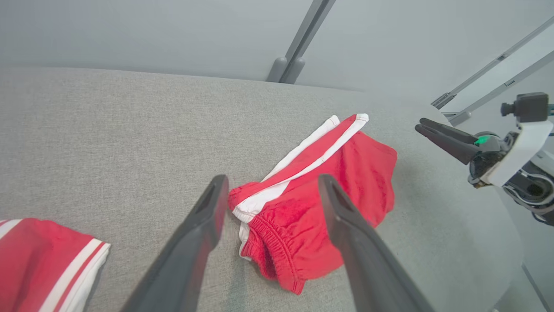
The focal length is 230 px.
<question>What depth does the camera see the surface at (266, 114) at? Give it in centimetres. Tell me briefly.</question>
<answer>The surface at (266, 114) has a depth from the camera of 36.7 centimetres.</answer>
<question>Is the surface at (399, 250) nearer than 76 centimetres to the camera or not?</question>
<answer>yep</answer>
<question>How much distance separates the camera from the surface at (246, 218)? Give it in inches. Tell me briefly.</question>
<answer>Along the camera's viewing axis, the surface at (246, 218) is 9.3 inches out.</answer>
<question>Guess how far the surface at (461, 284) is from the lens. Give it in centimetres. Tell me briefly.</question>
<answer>The depth of the surface at (461, 284) is 36.3 centimetres.</answer>
